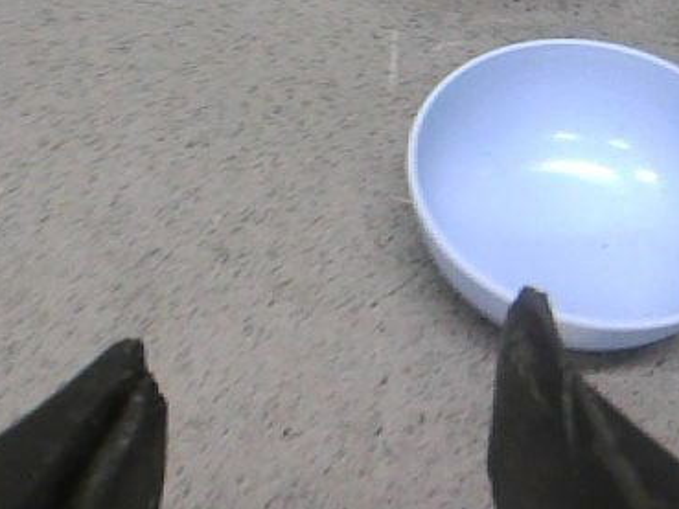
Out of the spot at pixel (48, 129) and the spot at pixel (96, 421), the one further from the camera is the spot at pixel (48, 129).
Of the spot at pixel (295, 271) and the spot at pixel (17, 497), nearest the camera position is the spot at pixel (17, 497).
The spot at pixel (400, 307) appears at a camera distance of 35.8 centimetres.
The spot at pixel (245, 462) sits 32.2 centimetres from the camera.
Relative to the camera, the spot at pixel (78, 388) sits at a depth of 9.9 centimetres.
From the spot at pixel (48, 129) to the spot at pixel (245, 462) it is 18.4 centimetres.
